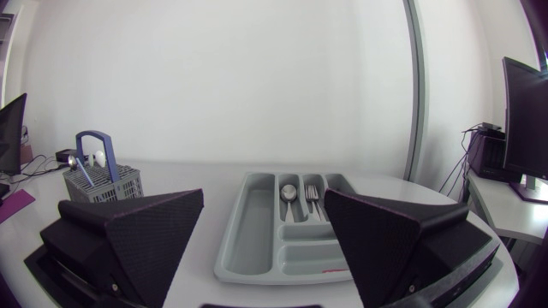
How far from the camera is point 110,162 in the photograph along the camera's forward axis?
0.283 meters

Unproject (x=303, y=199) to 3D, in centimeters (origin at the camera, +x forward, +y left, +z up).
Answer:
(45.2, -9.0, -13.4)

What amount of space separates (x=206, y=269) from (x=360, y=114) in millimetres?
797

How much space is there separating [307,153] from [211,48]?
1.992 feet

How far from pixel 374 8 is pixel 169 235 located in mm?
1079

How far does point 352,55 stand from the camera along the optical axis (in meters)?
0.722

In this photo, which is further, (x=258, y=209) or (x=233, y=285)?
(x=258, y=209)

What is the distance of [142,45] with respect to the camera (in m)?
0.713

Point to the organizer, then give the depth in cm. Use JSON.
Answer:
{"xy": [287, 231], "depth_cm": 32.0}

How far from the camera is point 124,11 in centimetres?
66.2

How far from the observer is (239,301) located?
20.0 cm

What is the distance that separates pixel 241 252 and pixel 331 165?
62.4cm

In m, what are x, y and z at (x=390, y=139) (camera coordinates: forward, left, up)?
(0.795, -0.590, 0.021)

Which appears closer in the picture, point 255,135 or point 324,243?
point 324,243

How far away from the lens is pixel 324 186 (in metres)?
0.478

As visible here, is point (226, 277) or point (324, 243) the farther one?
point (324, 243)

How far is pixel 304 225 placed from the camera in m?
0.320

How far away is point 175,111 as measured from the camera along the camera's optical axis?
0.780 m
